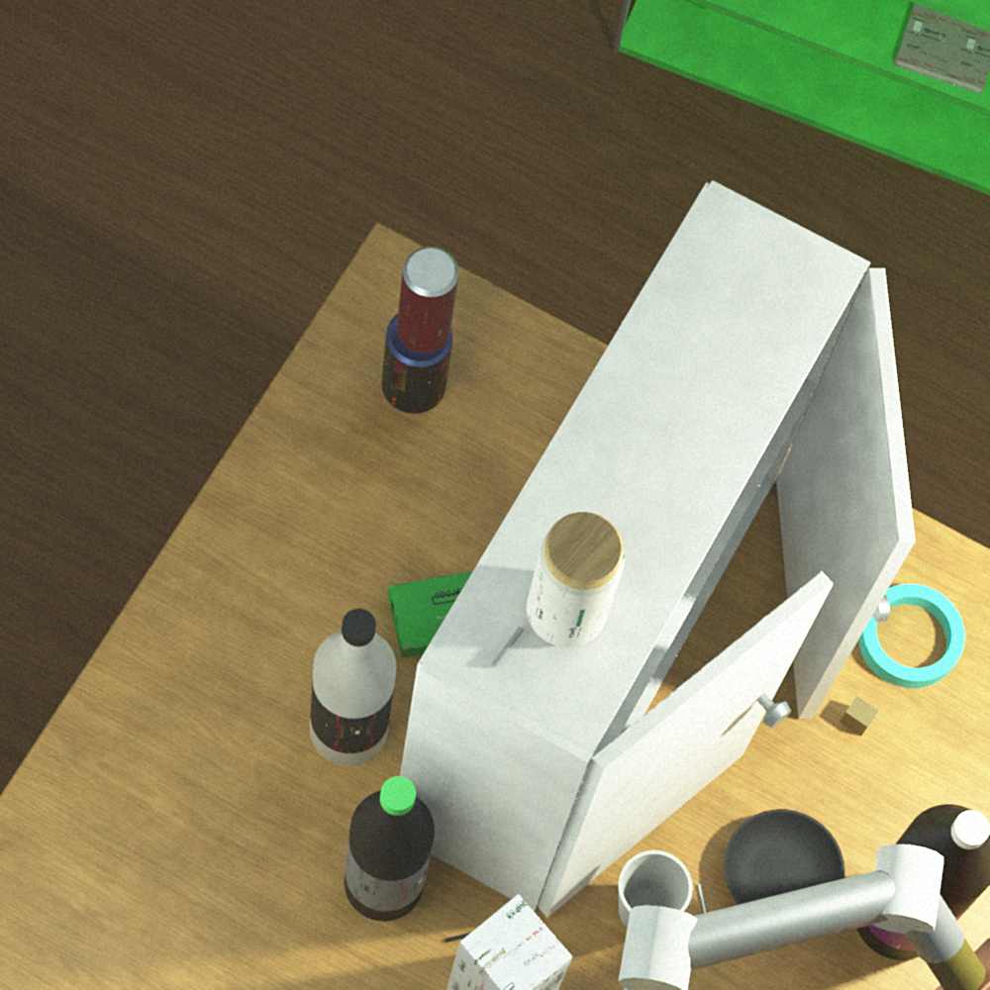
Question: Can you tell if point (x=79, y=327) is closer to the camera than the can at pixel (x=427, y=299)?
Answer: nope

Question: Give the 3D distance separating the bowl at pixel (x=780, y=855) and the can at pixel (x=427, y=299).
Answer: about 2.1 feet

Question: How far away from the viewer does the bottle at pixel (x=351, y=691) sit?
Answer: about 8.6 feet

